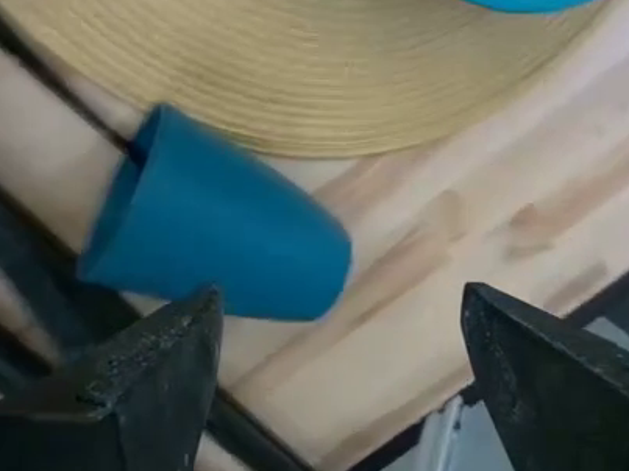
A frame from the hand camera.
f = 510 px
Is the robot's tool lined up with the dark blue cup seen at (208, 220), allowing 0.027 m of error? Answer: no
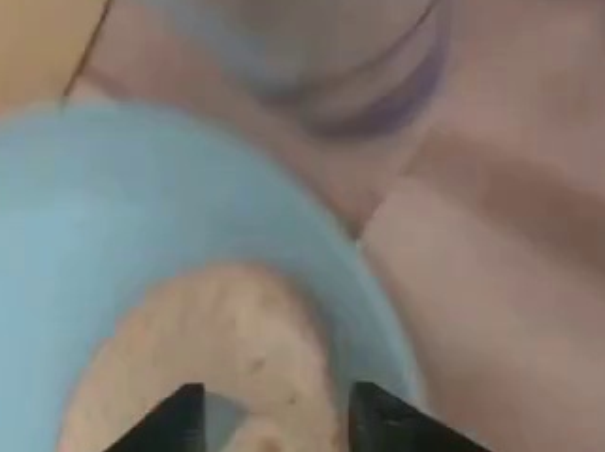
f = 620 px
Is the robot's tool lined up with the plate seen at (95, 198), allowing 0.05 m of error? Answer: no
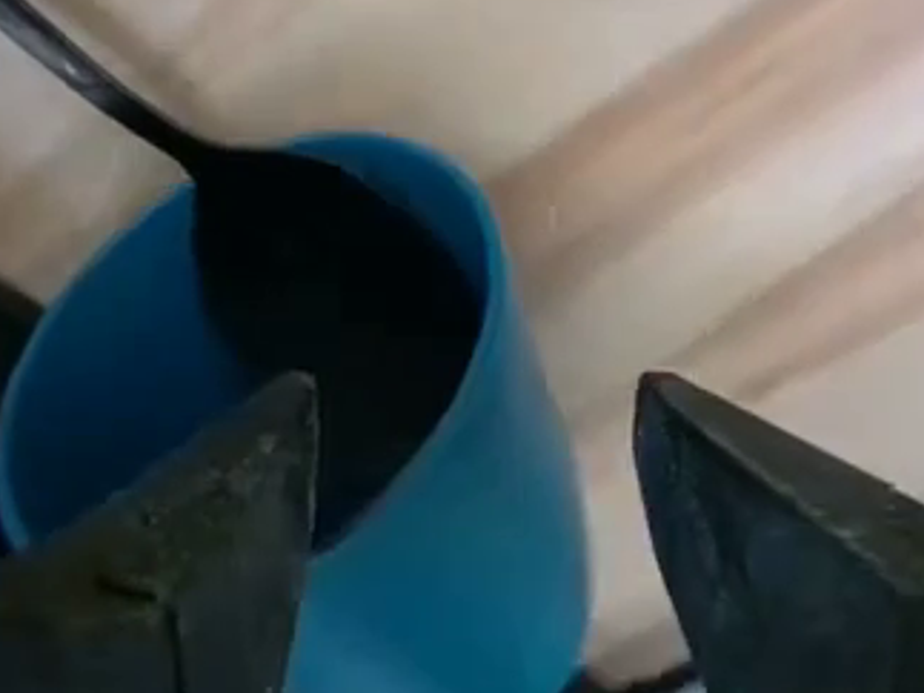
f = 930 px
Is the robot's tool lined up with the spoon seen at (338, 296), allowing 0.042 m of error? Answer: yes
